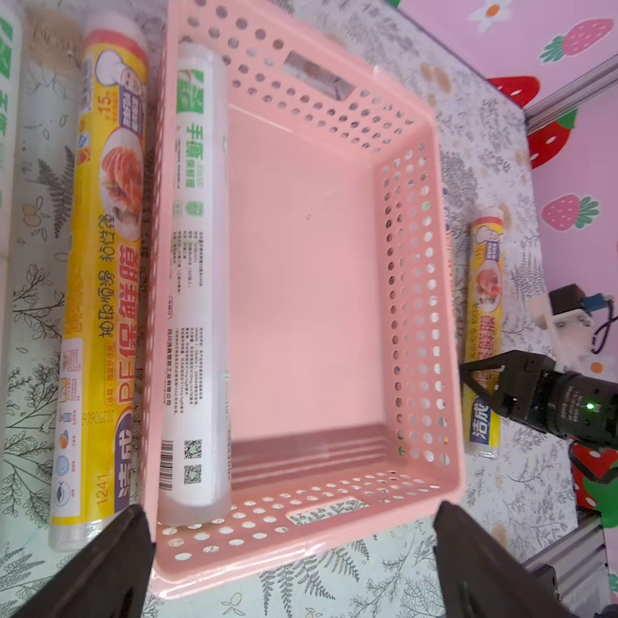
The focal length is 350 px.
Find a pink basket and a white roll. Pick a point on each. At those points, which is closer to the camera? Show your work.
Pink basket: at (346, 406), depth ≈ 32.3 cm
White roll: at (194, 466), depth ≈ 20.2 cm
Comparison: 20.2 < 32.3
Closer to the camera: white roll
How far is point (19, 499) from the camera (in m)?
0.20
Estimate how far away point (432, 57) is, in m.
0.49
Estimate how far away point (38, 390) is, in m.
0.21
